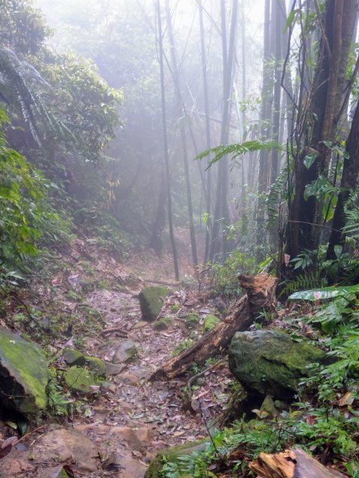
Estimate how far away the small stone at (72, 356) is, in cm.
519.9
